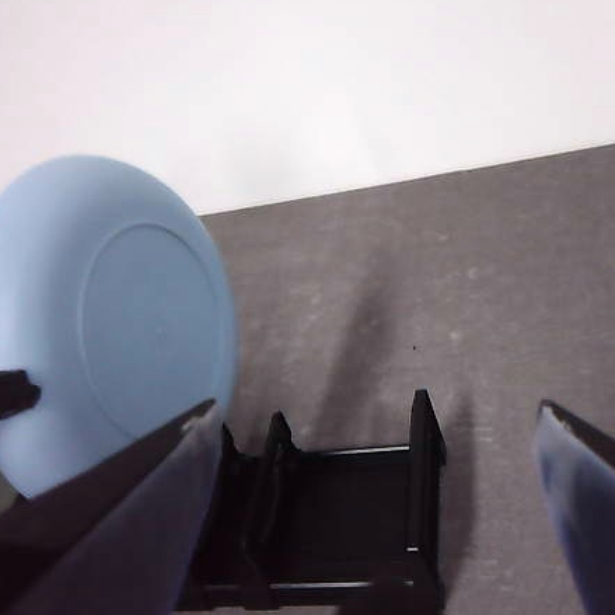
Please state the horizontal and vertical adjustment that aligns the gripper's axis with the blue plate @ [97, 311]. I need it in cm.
The gripper should go 13.3cm left and 4.4cm down.
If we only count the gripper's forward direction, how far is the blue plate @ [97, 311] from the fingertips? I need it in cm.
The blue plate @ [97, 311] is 16.1cm ahead.
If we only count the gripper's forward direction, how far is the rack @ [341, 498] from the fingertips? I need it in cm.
The rack @ [341, 498] is 27.8cm ahead.
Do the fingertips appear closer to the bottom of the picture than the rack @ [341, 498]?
No.
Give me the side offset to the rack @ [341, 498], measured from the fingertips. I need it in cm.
About 2.9cm left, I think.
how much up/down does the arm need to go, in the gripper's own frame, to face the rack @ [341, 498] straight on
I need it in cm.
Around 24.7cm down, I think.
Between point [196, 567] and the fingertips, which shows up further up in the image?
The fingertips are further up in the image.
